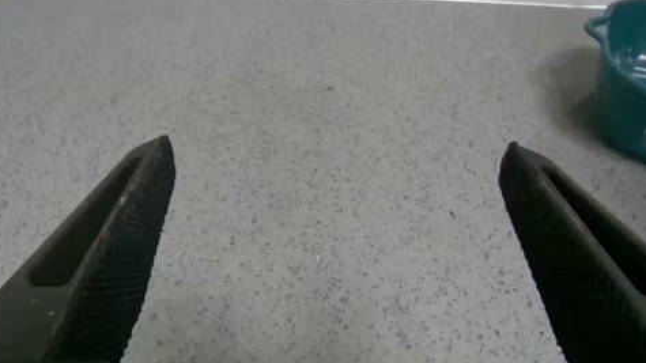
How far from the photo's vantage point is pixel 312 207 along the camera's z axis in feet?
1.120

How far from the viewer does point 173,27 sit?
51.4 centimetres

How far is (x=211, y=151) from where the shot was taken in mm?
375

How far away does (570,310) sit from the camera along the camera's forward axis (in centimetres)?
9.3

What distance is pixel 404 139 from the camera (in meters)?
0.404

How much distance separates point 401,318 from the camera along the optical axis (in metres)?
0.284

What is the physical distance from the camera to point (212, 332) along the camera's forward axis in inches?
10.49

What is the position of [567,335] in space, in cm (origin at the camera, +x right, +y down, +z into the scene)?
(5.0, 3.2, 9.3)

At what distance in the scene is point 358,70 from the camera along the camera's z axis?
479 mm

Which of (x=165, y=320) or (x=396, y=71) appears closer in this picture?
(x=165, y=320)

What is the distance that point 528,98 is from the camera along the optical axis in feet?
1.522

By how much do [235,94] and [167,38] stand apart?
5.50 inches

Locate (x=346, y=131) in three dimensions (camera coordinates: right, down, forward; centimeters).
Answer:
(2.1, -4.6, 40.6)

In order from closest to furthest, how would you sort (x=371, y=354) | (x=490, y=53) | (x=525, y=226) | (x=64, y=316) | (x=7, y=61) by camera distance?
(x=64, y=316), (x=525, y=226), (x=371, y=354), (x=7, y=61), (x=490, y=53)

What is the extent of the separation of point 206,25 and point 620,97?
1.429 ft

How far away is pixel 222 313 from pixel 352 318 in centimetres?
8.3

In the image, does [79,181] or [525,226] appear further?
[79,181]

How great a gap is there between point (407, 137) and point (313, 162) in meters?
0.093

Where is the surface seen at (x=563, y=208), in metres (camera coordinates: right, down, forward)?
(0.052, 0.006, 0.097)

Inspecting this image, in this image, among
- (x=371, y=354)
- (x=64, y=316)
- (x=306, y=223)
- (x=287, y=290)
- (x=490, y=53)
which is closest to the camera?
(x=64, y=316)

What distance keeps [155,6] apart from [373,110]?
330 millimetres

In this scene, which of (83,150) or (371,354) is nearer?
(371,354)

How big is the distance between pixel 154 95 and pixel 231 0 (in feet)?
0.724
